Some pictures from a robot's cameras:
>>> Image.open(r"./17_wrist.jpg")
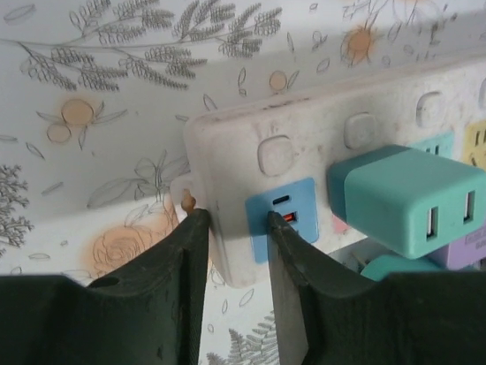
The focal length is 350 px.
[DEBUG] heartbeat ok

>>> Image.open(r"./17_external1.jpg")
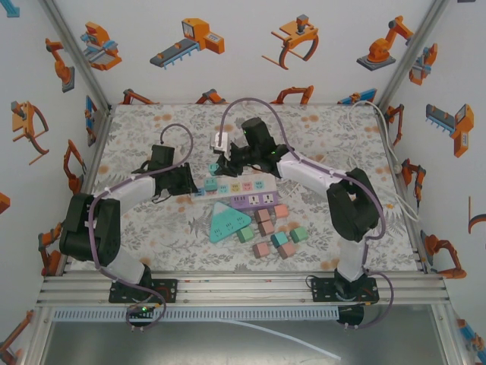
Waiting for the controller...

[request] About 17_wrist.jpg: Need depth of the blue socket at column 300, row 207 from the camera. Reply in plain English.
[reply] Relative to the camera, the blue socket at column 300, row 207 sits at a depth of 15.5cm.
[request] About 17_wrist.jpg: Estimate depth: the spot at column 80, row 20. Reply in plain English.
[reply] The depth of the spot at column 80, row 20 is 12.5cm.
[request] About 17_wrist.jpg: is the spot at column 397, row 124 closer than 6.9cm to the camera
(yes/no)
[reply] No
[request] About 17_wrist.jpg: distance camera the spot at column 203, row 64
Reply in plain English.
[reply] Measured from the camera, the spot at column 203, row 64 is 14.8cm away.
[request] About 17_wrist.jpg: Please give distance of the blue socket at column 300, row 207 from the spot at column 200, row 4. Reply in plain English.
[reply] As the crow flies, the blue socket at column 300, row 207 to the spot at column 200, row 4 is 9.6cm.
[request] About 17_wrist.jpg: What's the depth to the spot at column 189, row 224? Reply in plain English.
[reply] The range from the camera to the spot at column 189, row 224 is 12.3cm.
